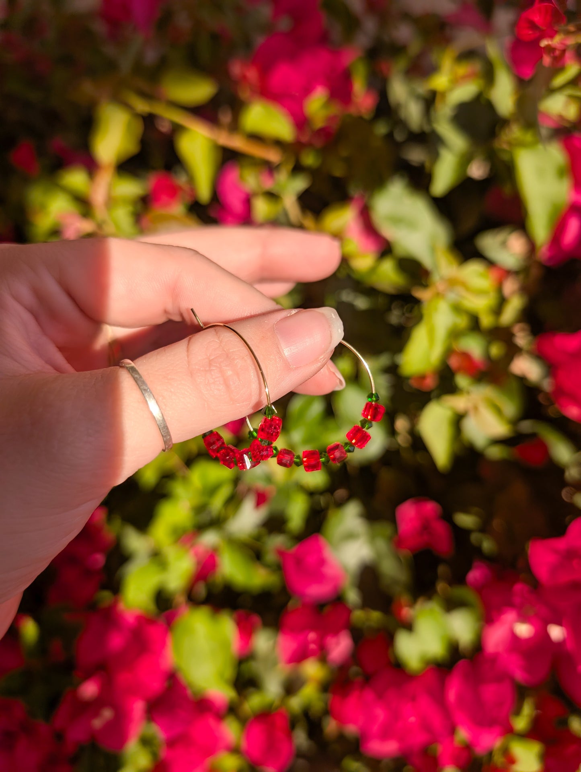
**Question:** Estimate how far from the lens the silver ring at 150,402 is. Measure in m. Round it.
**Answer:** 0.15 m

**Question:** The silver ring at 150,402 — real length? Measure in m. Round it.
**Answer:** 0.02 m

